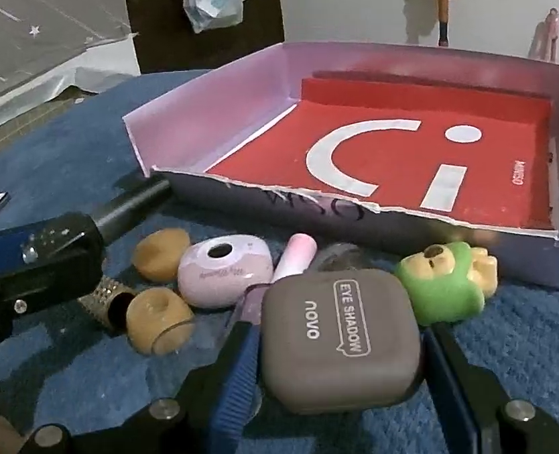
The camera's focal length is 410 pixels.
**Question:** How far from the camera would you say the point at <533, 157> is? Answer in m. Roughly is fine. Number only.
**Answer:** 0.28

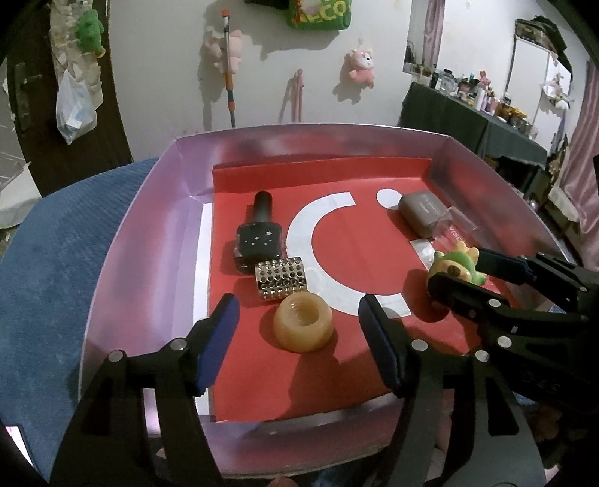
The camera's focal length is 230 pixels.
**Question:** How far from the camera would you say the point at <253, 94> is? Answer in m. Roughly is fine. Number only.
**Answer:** 1.09

